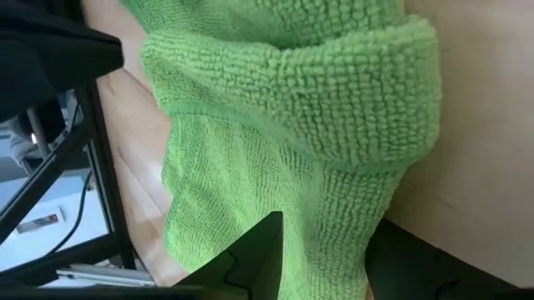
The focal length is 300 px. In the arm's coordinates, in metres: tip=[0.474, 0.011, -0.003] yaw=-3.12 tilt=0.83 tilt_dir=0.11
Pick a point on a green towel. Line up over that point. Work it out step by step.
Green towel: at (296, 87)
Spot straight below the gripper: (327, 222)
Error right in the picture: about 0.001 m
Error up in the picture: about 0.049 m
Picture right, in the arm's axes = (cos(yaw), sin(yaw)) = (cos(-3.12), sin(-3.12)) = (-1.000, -0.022)
Picture up, in the arm's axes = (-sin(yaw), cos(yaw)) = (0.022, -1.000)
Move = error right * picture right + error up * picture up = 0.001 * (-1.000, -0.022) + 0.049 * (0.022, -1.000) = (0.000, -0.049) m
New position = tip + move = (0.474, 0.011) + (0.000, -0.049) = (0.474, -0.038) m
Distance to move = sqrt(0.000^2 + (-0.049)^2) = 0.049 m
Lined up to begin with (within 0.02 m)? 0.049 >= 0.02, so no
